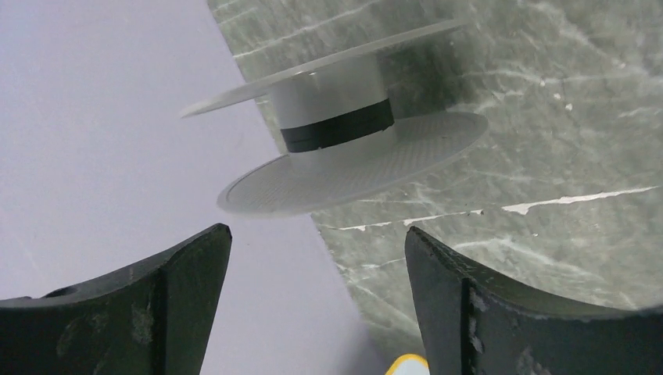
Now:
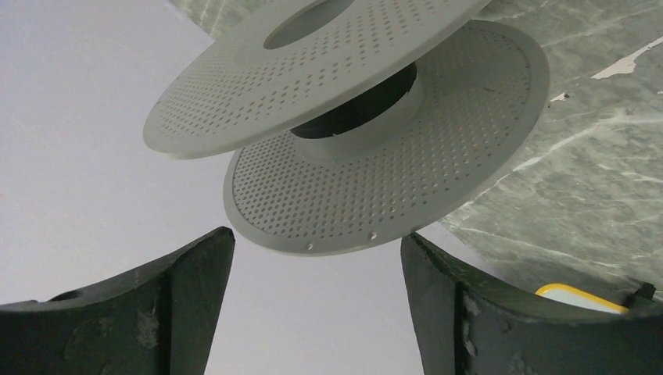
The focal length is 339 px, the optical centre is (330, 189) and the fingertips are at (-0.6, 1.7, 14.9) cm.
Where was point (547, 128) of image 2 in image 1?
[460, 230]
